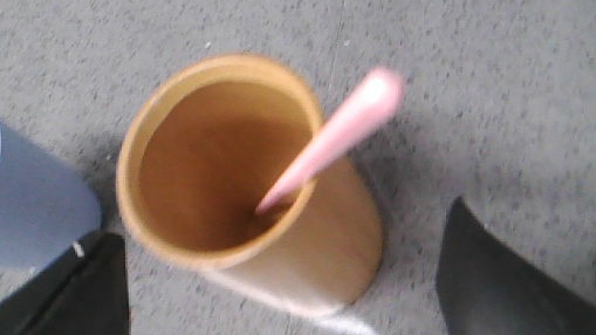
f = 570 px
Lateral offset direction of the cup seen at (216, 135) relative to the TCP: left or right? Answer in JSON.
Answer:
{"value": "left"}
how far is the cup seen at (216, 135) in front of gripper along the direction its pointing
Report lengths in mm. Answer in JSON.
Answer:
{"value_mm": 145}
